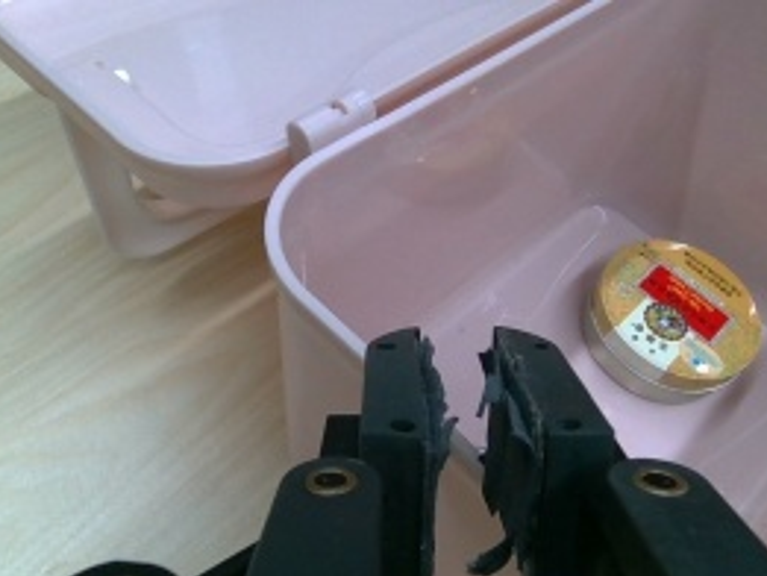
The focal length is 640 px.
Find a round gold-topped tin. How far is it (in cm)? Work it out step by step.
Location: (674, 324)
Opposite edges: (604, 273), (738, 373)
Size in pixels = √((738 - 604)² + (373 - 273)²) = 167 px
True size ≈ 6.5 cm
Depth = focal length × true size / size in pixels = 640 × 6.5 / 167 = 24.9 cm
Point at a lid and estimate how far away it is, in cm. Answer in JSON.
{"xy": [189, 74], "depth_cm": 19.2}
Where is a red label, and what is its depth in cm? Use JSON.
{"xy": [665, 286], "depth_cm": 26.7}
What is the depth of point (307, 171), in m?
0.13
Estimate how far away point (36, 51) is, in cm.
17.1
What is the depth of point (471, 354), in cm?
26.3
